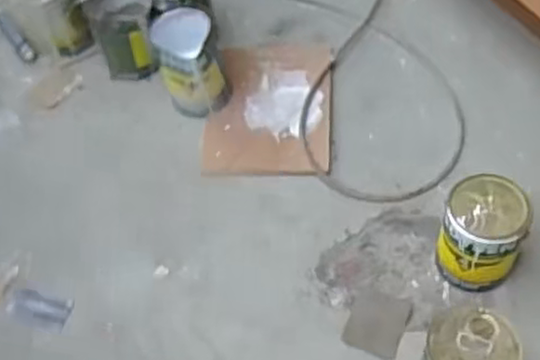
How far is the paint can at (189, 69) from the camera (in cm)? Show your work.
Edges: (175, 8), (204, 117)
Actual span ≈ 26.8 cm
Apparent span = √((204 − 175)² + (117 − 8)²) = 113 px
Focal length ≈ 710 px
Distance = focal length × actual span ÷ apparent span = 710 × 26.8 ÷ 113 = 168.4 cm
